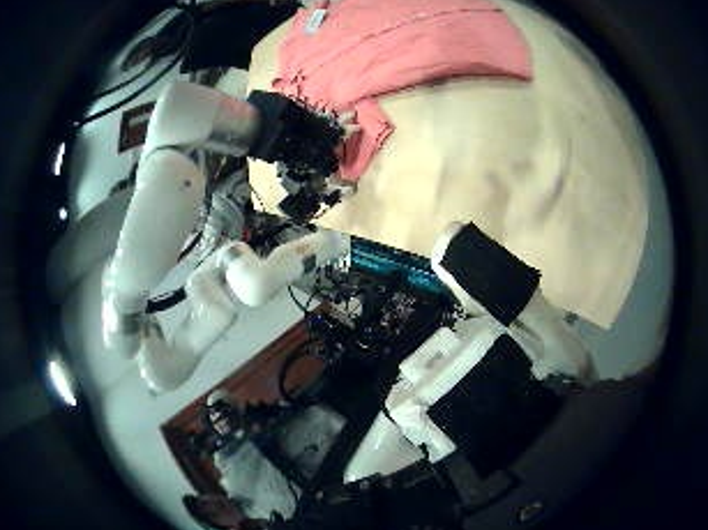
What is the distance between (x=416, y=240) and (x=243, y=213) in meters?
1.445

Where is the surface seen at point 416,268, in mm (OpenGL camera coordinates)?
(159, -9, -428)

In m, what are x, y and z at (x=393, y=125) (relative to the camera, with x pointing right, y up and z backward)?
(0.074, 0.264, -0.267)

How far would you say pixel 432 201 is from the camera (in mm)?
296

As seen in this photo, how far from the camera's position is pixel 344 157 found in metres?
0.355

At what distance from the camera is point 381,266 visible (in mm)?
488

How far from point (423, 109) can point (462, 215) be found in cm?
20.5

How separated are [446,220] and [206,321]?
0.499 m

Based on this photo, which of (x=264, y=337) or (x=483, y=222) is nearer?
(x=483, y=222)

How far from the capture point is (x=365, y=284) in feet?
1.851

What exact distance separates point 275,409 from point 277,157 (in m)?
0.720

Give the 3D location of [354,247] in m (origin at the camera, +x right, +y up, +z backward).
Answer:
(0.000, 0.052, -0.517)

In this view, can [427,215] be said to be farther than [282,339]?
No

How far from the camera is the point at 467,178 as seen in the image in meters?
0.242

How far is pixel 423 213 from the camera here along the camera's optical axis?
31.6 cm

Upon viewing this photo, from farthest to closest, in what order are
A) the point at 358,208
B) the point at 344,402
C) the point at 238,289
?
the point at 344,402
the point at 358,208
the point at 238,289

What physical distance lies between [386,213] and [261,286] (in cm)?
30.5

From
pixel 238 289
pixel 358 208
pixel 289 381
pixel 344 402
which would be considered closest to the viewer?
pixel 238 289

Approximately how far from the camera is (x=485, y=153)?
0.205 metres

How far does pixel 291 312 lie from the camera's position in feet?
6.049

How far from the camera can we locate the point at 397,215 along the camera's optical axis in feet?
1.146

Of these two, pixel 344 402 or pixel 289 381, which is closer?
pixel 344 402

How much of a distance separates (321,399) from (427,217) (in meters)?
0.672
